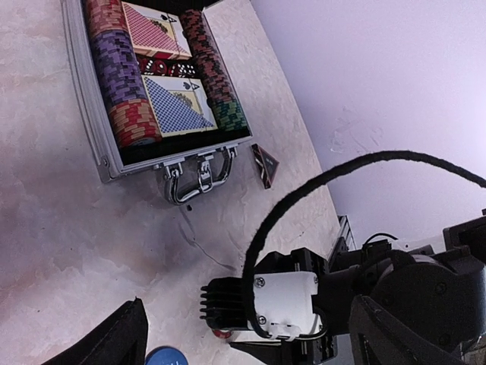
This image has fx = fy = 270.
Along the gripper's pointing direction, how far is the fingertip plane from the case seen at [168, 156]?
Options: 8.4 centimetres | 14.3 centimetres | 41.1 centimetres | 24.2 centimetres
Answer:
14.3 centimetres
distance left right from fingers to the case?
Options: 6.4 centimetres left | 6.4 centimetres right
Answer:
6.4 centimetres left
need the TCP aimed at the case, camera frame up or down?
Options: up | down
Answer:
up
